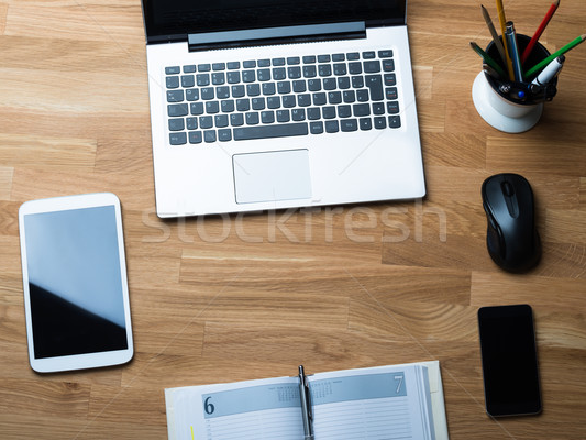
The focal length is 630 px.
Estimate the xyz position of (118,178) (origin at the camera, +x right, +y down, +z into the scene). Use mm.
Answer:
(-282, -67, 1016)

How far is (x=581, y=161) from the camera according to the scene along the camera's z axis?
3.35 ft

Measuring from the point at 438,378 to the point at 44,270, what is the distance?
0.63 m

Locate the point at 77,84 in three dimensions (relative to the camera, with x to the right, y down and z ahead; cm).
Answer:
(-36, -22, 104)

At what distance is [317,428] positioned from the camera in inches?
37.7

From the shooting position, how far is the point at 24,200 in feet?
3.32

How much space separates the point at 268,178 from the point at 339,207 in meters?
0.12

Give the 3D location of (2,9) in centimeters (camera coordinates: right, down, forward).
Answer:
(-49, -35, 106)

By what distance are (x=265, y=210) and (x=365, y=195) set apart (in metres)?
0.16

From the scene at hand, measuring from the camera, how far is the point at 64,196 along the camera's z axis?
101 cm

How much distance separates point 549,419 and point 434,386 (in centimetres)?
18

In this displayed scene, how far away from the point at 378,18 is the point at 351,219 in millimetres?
331

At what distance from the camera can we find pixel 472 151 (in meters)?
1.03

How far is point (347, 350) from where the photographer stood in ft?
3.22

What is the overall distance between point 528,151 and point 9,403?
91 centimetres

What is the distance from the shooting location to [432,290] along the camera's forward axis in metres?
1.00

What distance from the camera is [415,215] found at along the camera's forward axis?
3.30 ft

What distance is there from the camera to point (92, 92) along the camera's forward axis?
3.40 ft
